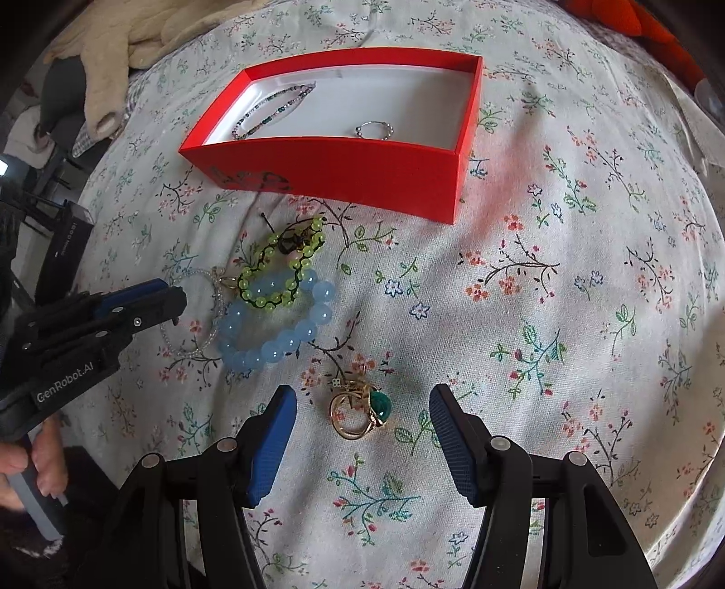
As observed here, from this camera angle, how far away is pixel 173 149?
214mm

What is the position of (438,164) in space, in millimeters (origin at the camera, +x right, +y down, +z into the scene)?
(29, -60, 95)

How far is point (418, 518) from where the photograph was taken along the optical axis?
11.5cm

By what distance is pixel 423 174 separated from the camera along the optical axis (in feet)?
0.344

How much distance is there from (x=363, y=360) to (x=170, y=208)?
0.711 ft

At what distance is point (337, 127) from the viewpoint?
12.7 centimetres

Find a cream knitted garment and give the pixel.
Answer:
(113,41)

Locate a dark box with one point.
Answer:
(63,244)

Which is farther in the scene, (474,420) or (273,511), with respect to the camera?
(273,511)

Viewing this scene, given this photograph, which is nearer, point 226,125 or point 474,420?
point 474,420

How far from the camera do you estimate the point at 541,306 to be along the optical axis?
0.127m

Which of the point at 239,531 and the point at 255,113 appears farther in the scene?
the point at 255,113

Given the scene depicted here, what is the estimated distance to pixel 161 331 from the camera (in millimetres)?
173

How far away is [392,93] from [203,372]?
210 millimetres

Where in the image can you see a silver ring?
(373,130)

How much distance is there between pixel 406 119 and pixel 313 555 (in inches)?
9.66

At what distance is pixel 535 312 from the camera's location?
0.127 meters

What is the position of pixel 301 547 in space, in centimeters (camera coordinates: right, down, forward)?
(-3.6, 13.2, 11.9)

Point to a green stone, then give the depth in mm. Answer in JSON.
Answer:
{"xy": [380, 406], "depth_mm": 131}

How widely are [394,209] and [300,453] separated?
0.465 ft

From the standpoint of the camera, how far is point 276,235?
159mm

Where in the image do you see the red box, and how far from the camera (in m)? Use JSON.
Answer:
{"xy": [335, 167], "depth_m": 0.121}
